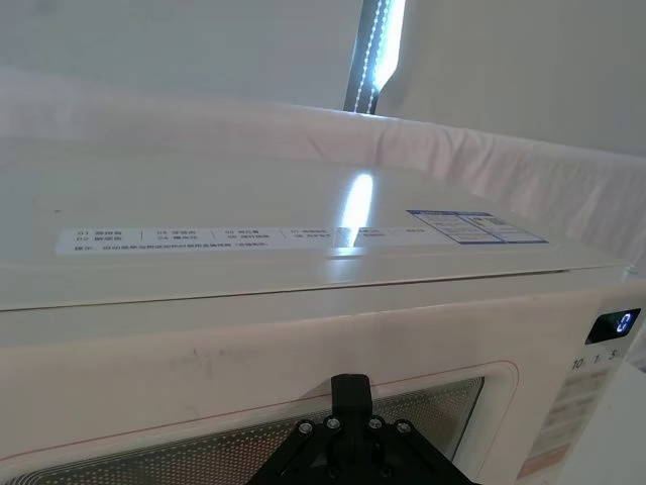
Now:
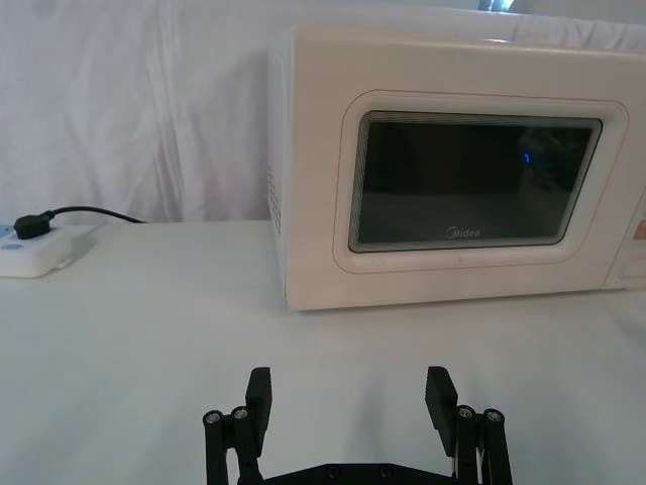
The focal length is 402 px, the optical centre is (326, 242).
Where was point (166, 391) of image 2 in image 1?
out of view
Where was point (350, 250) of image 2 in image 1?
out of view
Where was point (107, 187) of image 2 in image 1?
out of view
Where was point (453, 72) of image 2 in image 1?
[211, 387]
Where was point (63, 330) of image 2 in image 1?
out of view
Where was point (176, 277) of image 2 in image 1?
out of view
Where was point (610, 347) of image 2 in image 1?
out of view
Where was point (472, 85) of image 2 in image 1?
[258, 395]
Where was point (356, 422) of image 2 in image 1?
out of view
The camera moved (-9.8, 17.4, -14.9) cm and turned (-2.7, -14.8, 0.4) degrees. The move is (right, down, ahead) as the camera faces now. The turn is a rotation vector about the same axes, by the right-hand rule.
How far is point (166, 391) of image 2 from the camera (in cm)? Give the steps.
Same point in image 1: out of view, so can't triangulate
Depth by eye ≈ 29.7 cm
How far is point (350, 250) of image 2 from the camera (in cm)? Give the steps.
Same point in image 1: out of view, so can't triangulate
Depth by eye ≈ 35.9 cm
